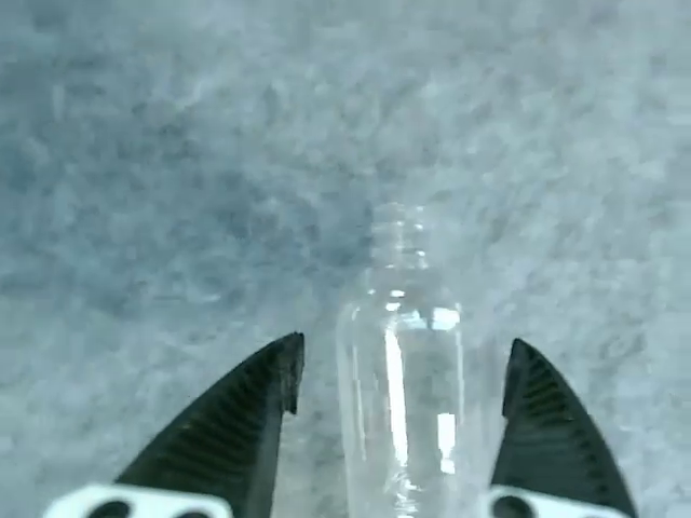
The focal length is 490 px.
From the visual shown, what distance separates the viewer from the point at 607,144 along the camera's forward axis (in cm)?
14.5

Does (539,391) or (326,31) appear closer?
(539,391)

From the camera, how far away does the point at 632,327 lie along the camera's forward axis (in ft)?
0.514

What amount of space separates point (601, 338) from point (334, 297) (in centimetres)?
8.7

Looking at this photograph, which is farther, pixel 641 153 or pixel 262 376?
pixel 641 153

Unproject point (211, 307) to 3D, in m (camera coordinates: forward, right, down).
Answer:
(0.139, -0.042, 0.014)

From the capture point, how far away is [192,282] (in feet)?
0.448

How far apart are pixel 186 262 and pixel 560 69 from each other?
11.9 centimetres

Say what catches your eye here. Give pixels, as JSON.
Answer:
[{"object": "clear bottle", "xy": [402, 368]}]

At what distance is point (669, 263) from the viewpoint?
15.5 cm

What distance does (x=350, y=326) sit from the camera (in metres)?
0.145

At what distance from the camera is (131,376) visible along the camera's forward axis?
140mm

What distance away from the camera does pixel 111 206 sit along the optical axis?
0.428ft

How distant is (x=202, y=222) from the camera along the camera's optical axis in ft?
0.440

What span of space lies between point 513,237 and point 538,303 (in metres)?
0.023

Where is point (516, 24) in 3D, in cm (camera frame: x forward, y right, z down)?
(13.6, 4.4, -6.6)

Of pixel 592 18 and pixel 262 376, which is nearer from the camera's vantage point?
pixel 262 376

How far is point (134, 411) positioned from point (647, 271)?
16.2cm
